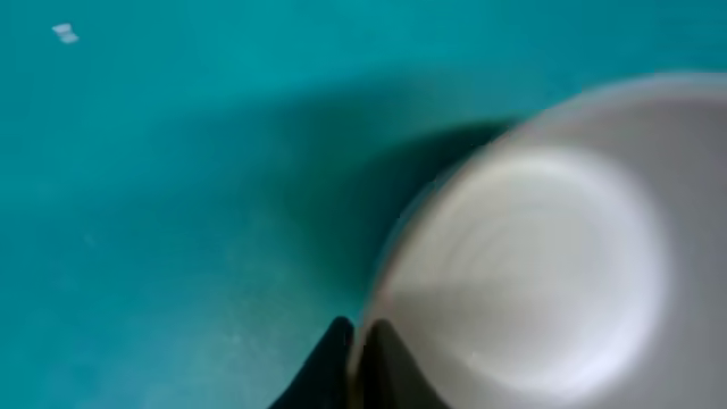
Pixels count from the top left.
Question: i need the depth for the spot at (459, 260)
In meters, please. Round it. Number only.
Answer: 0.12

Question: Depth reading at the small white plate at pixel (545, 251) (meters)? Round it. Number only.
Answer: 0.12

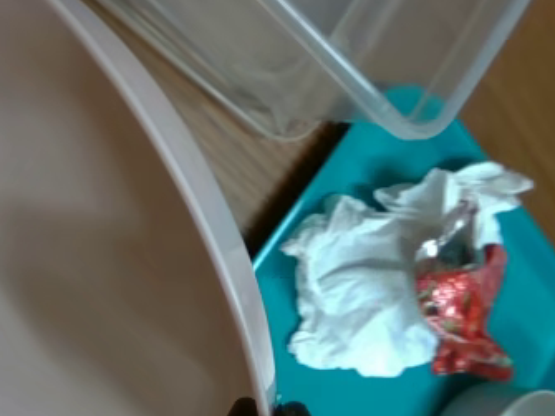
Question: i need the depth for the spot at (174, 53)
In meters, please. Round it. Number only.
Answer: 0.25

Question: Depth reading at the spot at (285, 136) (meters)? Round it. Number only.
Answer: 0.29

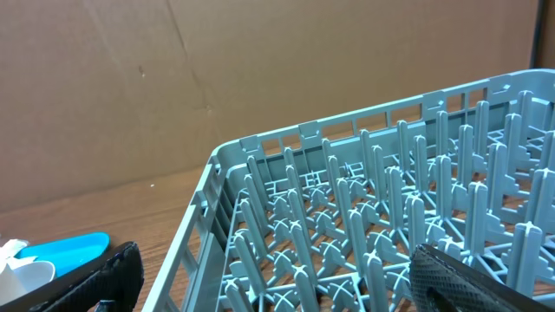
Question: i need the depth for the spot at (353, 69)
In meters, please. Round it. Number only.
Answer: 0.55

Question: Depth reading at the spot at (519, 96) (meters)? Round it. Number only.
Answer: 0.39

